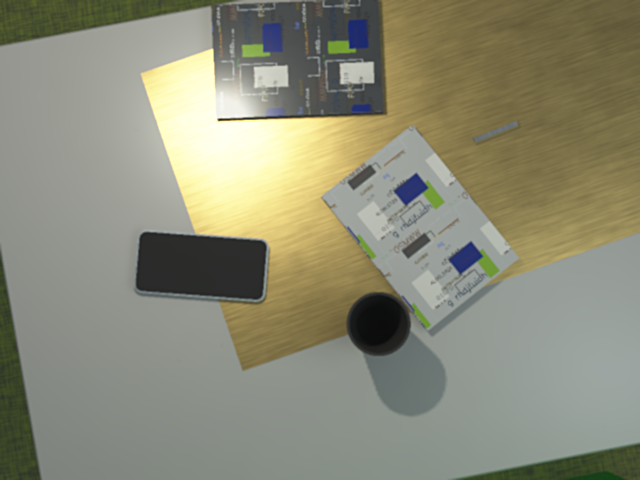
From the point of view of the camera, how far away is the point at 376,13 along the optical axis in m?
1.547

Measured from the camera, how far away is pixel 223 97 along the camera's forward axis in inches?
60.62

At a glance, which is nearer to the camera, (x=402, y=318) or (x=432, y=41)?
(x=402, y=318)

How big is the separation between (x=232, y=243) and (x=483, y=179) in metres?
0.288

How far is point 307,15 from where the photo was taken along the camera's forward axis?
154.7cm

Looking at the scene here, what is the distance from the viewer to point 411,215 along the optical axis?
1.532 metres

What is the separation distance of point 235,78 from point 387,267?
26.9cm

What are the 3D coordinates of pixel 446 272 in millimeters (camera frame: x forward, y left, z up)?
(1527, -139, -36)

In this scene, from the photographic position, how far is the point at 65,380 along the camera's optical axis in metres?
1.531

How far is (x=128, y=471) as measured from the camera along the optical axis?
1.524m

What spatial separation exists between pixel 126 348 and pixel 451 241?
377 millimetres

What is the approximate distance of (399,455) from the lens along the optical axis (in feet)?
5.005

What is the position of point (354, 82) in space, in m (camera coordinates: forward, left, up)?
(1.541, -0.038, 0.175)

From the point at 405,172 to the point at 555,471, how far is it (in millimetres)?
1094

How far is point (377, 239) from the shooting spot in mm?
1530
